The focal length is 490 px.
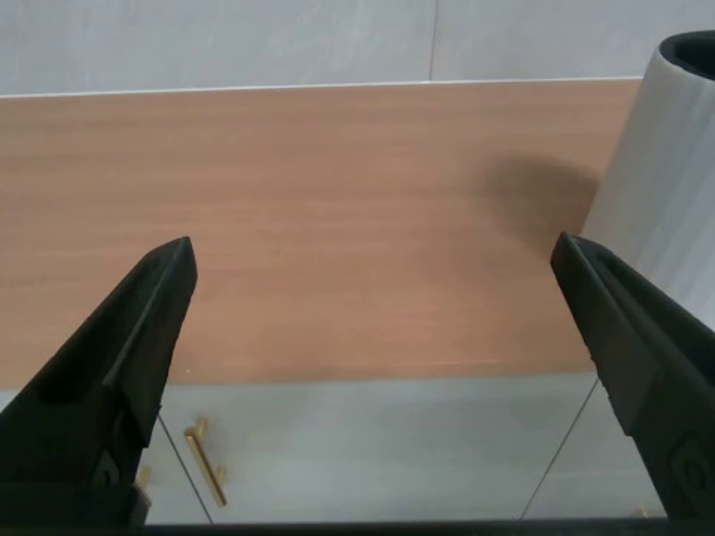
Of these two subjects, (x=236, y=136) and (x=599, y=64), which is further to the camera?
(x=599, y=64)

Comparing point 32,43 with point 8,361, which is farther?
point 32,43

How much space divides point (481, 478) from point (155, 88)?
789 millimetres

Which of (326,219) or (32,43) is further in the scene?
(32,43)

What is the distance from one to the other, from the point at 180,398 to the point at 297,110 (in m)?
0.52

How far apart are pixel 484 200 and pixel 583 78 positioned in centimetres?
47.0

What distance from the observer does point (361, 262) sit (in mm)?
480

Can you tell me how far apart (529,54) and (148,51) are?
63.9 centimetres

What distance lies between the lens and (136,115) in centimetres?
75.2

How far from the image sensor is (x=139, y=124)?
72.8cm

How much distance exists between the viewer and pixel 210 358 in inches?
15.09

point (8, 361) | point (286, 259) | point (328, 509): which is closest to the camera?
point (8, 361)

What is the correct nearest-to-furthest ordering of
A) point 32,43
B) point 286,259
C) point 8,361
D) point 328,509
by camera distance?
point 8,361 < point 286,259 < point 328,509 < point 32,43

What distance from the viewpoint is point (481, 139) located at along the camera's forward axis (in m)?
0.70

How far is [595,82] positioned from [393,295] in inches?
26.73

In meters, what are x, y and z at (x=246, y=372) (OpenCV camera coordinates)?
(-0.087, 0.082, 0.376)

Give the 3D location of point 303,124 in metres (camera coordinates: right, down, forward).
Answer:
(-0.082, -0.217, 0.728)

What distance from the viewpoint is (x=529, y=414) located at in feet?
1.54

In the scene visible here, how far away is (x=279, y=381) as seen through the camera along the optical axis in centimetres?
38.2

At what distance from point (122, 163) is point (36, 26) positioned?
33.2 cm

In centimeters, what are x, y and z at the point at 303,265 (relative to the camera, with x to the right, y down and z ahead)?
(-5.4, -0.3, 47.6)

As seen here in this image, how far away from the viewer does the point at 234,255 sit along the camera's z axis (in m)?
0.49

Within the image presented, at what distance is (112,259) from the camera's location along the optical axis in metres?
0.48
